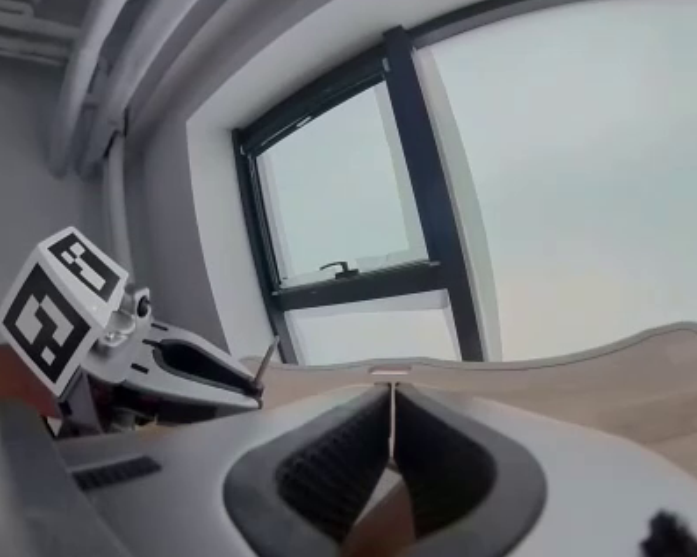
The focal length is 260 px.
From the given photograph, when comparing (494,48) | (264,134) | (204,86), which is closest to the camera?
(494,48)

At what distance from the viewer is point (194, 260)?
1.17m

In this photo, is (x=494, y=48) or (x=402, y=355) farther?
(x=402, y=355)

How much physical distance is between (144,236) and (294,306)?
1149 millimetres

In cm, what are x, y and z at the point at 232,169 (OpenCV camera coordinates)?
(-60.3, -53.9, 125.6)

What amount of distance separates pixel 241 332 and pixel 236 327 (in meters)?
0.04

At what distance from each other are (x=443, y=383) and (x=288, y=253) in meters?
1.02

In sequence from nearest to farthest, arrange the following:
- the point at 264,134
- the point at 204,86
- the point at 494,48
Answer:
the point at 494,48 < the point at 204,86 < the point at 264,134

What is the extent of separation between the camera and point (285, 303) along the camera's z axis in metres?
1.33

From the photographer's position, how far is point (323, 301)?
47.27 inches

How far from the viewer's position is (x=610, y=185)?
1.828 ft

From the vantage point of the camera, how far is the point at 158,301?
1553mm

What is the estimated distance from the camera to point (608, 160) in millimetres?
541

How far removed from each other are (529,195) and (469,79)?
1.541 feet

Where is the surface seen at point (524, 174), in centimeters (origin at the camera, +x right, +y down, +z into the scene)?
(56.8, -33.5, 70.5)

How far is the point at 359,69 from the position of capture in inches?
33.72

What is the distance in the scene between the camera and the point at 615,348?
0.34 metres

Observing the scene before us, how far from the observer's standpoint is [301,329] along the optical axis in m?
1.37

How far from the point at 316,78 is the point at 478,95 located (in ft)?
2.26

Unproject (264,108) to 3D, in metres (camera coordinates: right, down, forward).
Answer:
(-0.433, -0.809, 1.129)

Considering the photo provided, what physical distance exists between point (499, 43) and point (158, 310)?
2.22 meters

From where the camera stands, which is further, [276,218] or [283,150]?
[276,218]

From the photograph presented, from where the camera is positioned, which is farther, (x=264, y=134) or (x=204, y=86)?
(x=264, y=134)
